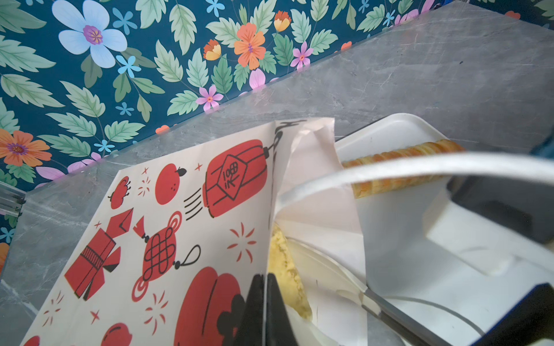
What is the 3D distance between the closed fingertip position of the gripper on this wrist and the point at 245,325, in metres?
0.03

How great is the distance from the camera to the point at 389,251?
0.780 feet

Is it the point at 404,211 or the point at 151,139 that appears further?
the point at 151,139

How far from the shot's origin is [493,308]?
0.20 m

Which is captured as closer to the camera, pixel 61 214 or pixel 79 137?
pixel 61 214

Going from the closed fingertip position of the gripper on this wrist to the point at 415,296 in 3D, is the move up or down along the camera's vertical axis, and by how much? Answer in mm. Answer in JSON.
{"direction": "down", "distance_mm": 74}

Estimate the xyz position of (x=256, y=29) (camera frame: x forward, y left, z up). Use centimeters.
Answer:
(39.6, 1.9, 28.0)

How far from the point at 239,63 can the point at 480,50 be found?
0.50 m

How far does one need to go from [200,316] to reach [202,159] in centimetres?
12.4

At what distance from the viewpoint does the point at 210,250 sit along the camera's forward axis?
0.13 m

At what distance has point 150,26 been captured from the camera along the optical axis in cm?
33.1

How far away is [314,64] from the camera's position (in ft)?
1.56

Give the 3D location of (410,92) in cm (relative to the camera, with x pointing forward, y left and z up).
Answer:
(36.9, -27.5, 15.0)

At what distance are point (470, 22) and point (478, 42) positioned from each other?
3.08 inches

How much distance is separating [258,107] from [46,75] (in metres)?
0.36

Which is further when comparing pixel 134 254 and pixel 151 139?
pixel 151 139

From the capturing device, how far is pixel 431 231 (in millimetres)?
88

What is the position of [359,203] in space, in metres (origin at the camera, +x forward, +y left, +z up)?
(0.275, -0.133, -0.037)

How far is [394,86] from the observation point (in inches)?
15.08

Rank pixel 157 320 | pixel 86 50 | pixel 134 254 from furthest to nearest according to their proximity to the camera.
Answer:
pixel 86 50 > pixel 134 254 > pixel 157 320

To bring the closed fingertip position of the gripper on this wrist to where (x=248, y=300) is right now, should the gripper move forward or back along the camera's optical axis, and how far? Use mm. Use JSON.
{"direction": "back", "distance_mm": 17}

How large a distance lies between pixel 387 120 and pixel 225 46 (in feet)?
1.11

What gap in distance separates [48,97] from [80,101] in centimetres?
4.1

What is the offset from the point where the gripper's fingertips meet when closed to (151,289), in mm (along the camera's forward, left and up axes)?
(55, 88, -31)

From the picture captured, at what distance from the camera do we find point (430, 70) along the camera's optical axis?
0.39 meters

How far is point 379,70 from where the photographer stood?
414 millimetres

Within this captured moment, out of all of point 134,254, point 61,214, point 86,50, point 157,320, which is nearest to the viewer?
point 157,320
